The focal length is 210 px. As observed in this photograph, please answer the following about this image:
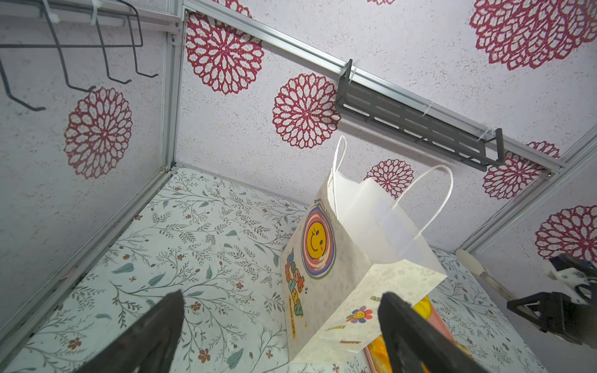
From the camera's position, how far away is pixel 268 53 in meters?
0.555

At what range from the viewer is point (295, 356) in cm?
35.5

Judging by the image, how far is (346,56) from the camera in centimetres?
54.6

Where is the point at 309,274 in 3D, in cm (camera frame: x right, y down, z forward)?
(4.8, 14.2, 35.4)

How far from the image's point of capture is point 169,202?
0.547 metres

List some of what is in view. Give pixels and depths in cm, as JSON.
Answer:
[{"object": "floral table", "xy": [193, 241], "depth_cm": 48.5}]

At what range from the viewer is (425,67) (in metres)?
0.550

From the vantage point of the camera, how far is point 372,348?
416 millimetres

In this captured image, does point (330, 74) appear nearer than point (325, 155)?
Yes

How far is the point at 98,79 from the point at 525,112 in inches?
40.63

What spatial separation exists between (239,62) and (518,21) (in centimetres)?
67.8

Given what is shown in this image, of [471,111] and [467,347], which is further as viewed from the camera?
[471,111]

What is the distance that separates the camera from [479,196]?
750 millimetres

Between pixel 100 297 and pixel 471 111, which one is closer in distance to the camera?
pixel 100 297

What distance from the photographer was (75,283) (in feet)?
1.162

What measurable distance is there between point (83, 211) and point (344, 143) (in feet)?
2.197

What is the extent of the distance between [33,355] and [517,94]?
43.57 inches

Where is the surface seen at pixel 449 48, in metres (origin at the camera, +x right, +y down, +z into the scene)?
(0.424, -0.319, 0.527)
